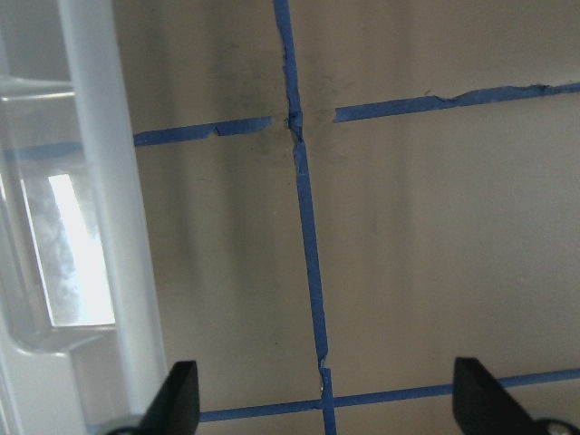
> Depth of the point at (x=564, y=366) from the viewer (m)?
~0.358 m
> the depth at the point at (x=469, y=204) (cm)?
~32.2 cm
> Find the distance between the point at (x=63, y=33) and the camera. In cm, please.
~28.7 cm
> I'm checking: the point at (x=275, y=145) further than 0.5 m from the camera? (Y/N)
N
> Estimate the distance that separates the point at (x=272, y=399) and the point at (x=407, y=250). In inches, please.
~6.8 in
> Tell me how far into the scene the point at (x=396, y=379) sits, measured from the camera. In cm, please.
~35.9 cm
